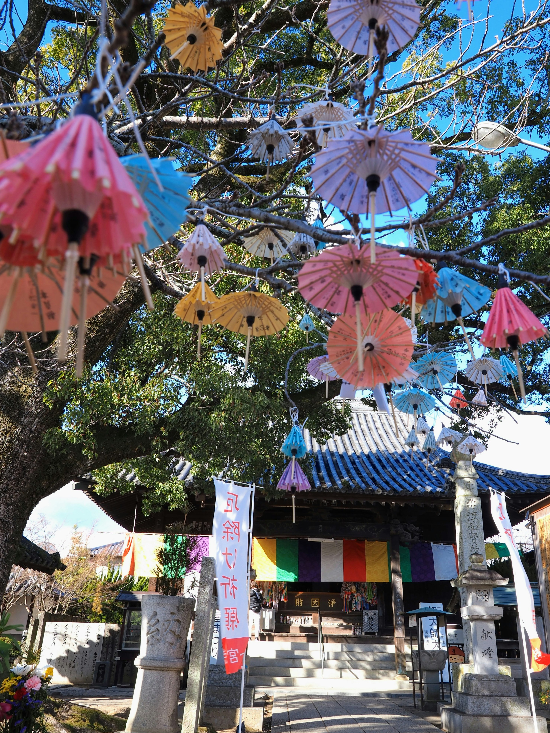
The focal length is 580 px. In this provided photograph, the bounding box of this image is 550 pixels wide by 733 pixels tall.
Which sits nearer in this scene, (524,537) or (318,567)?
(318,567)

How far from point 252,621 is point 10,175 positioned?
17504 mm

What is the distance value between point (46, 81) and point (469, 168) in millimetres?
7535

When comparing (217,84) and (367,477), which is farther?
(367,477)

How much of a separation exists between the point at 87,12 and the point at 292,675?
46.2ft

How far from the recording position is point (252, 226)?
341 centimetres

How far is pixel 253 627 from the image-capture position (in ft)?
55.0

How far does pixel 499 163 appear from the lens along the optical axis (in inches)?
373

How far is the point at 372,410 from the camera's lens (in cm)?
1993

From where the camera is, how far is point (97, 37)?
11.6ft

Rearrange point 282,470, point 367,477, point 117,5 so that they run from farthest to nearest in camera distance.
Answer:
point 367,477
point 282,470
point 117,5

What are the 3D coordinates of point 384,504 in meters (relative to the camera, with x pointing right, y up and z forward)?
(2.81, -3.56, 14.87)

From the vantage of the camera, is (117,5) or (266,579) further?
(266,579)

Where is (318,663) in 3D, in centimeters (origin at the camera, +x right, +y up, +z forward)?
(112, -756, 1463)

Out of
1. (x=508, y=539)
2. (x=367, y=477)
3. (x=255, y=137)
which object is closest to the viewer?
(x=255, y=137)

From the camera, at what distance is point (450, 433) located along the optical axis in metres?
10.4

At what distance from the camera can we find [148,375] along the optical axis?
9.31 m

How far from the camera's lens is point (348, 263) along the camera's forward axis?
2541 mm

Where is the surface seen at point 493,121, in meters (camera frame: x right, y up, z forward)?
(2.61, 2.91, 6.95)

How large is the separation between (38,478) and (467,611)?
6.58 metres

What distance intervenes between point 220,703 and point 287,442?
5.04 m

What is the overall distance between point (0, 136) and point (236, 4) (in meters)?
3.34

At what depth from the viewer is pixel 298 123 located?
426cm
